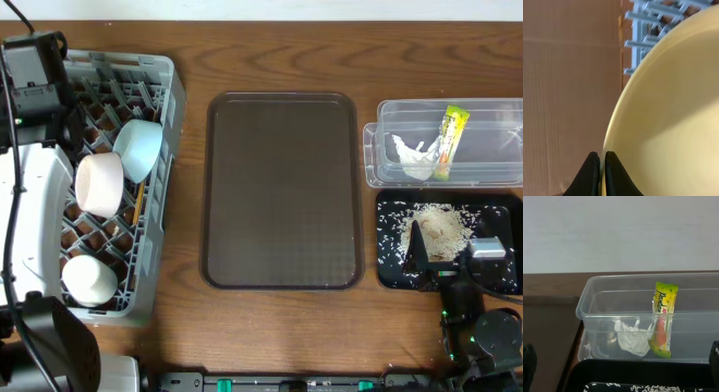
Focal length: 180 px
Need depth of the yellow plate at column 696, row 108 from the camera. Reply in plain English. Roughly 11.7cm from the viewpoint.
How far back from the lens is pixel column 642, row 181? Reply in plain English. Its depth is about 10.8cm.
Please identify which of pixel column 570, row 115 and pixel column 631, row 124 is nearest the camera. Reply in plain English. Going with pixel column 631, row 124.
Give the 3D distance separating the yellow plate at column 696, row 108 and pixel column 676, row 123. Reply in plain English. Approximately 1.5cm.
